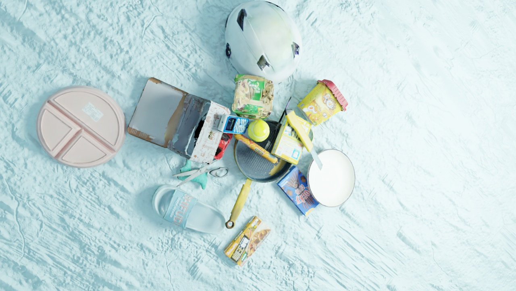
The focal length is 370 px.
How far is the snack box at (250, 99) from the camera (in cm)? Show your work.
Opposite edges: (253, 75), (253, 118)
Real size: about 12.6 cm
Apparent size = 118 - 75 = 43 px
Distance from the camera = focal length * real size / apparent size = 370 * 12.6 / 43 = 108.4 cm
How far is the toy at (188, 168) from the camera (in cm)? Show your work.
Opposite edges: (179, 169), (207, 180)
Real size: about 8.9 cm
Apparent size = sqrt((207 - 179)^2 + (180 - 169)^2) = 30 px
Distance from the camera = focal length * real size / apparent size = 370 * 8.9 / 30 = 109.8 cm
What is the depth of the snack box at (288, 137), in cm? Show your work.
Opposite edges: (300, 117), (283, 159)
Real size: about 14.1 cm
Apparent size = sqrt((300 - 283)^2 + (159 - 117)^2) = 45 px
Distance from the camera = focal length * real size / apparent size = 370 * 14.1 / 45 = 115.9 cm
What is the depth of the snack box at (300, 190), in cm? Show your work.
Opposite edges: (286, 174), (315, 207)
Real size: about 14.6 cm
Apparent size = sqrt((315 - 286)^2 + (207 - 174)^2) = 44 px
Distance from the camera = focal length * real size / apparent size = 370 * 14.6 / 44 = 122.8 cm
